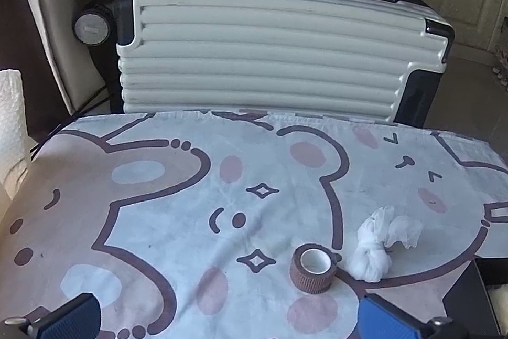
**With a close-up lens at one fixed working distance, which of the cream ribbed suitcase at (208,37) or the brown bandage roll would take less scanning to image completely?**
The brown bandage roll

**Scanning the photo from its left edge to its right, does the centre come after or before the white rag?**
Before

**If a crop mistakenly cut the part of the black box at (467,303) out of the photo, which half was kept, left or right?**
Left

